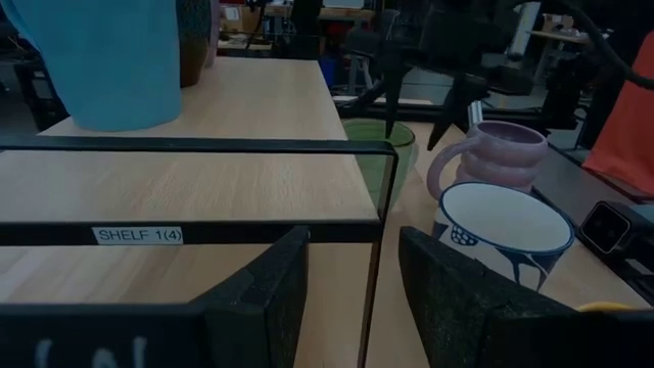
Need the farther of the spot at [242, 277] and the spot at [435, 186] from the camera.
the spot at [435, 186]
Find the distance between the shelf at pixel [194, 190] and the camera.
15.3 centimetres
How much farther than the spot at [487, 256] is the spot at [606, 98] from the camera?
229.5 centimetres
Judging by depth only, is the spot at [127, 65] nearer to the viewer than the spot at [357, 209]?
no
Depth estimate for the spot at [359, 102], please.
72.3 centimetres
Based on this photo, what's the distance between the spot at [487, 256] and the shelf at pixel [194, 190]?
17.2 centimetres
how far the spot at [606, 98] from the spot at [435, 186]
297.3 centimetres
